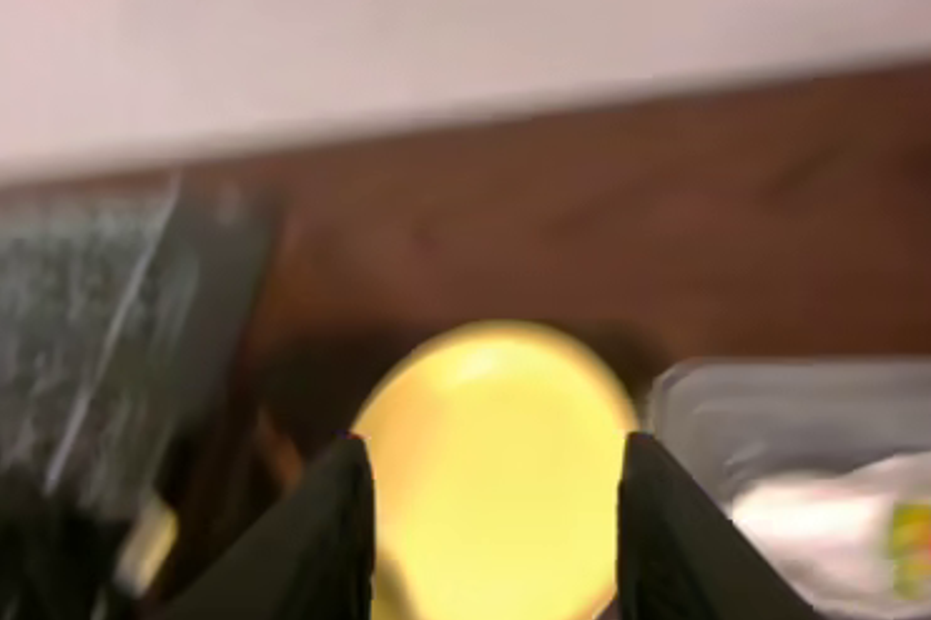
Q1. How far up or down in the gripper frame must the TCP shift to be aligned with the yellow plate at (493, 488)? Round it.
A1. 27 cm down

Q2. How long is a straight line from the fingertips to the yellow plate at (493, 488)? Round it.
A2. about 40 cm

